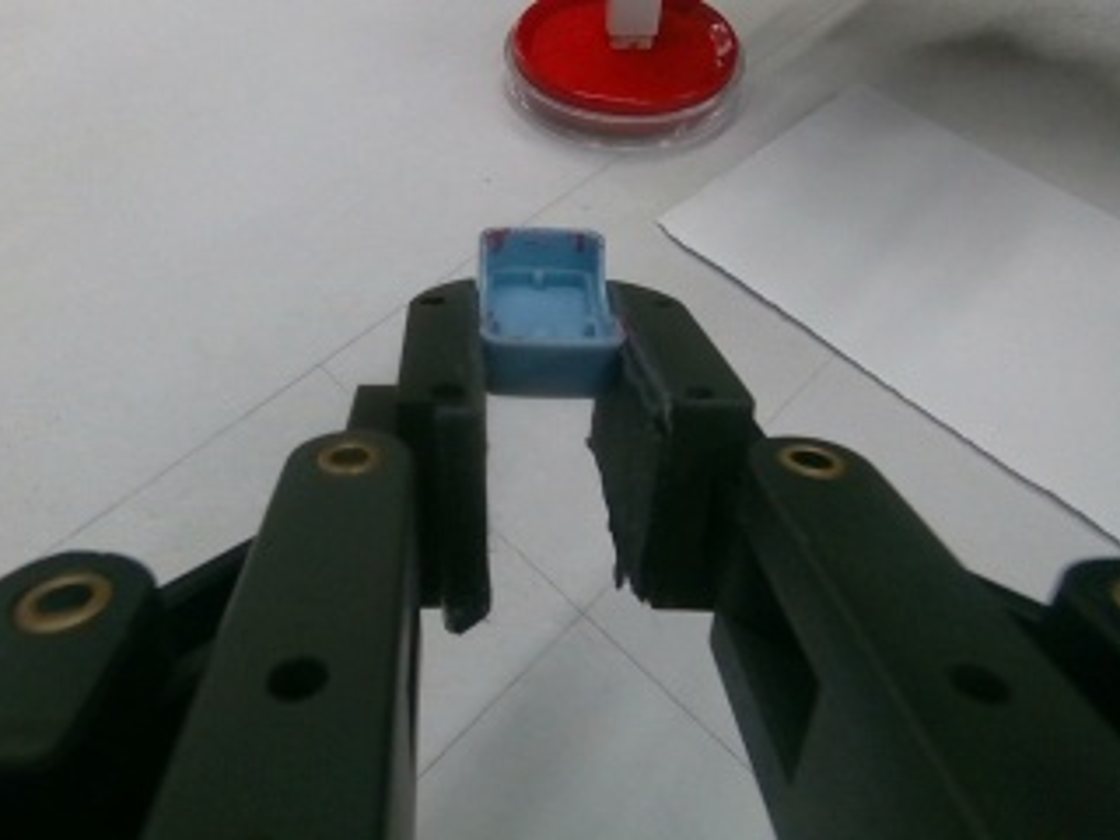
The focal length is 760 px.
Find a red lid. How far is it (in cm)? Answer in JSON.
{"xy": [638, 82], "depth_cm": 24.4}
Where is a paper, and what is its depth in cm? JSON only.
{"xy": [1023, 313], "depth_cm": 20.5}
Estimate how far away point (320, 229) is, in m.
0.226
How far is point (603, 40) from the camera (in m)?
0.258
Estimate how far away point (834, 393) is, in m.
0.192
